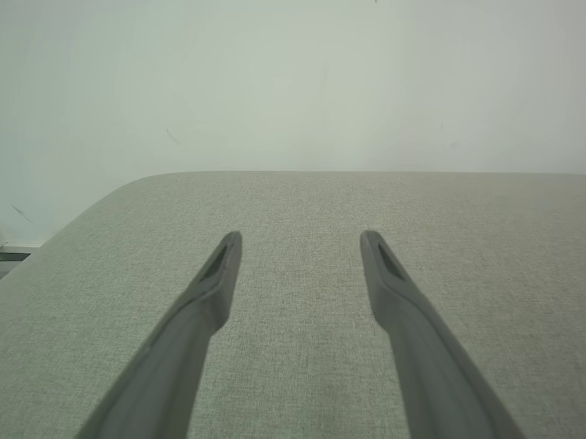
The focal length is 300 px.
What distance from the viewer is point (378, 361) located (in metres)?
0.19

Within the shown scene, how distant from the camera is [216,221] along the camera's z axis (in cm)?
34.2

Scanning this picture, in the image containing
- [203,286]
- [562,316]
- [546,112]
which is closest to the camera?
[203,286]

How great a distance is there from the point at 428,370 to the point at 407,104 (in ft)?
2.03

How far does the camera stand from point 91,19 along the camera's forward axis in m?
0.55

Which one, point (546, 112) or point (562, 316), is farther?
point (546, 112)

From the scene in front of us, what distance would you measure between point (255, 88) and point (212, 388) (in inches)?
21.54

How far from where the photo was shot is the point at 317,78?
574 mm

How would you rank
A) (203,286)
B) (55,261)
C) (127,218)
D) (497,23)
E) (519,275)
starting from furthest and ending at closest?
1. (497,23)
2. (127,218)
3. (55,261)
4. (519,275)
5. (203,286)

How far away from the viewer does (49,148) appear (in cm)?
67.1

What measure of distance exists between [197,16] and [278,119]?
0.753 ft

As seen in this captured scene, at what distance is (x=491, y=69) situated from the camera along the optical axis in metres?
0.54

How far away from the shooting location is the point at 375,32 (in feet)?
1.75

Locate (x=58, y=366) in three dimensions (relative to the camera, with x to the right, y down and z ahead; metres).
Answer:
(-0.169, 0.106, 0.202)

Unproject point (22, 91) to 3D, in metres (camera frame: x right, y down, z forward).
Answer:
(-0.575, -0.273, 0.614)

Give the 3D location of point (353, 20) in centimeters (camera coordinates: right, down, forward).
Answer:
(10.6, -35.4, 52.6)

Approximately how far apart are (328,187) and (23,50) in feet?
2.23

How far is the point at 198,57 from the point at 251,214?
0.40 m

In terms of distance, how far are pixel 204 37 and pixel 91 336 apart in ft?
1.78

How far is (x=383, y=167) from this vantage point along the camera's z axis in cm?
64.7

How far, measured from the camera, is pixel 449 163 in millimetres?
633

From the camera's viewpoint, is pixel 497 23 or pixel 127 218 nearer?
pixel 127 218

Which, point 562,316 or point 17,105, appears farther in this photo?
point 17,105
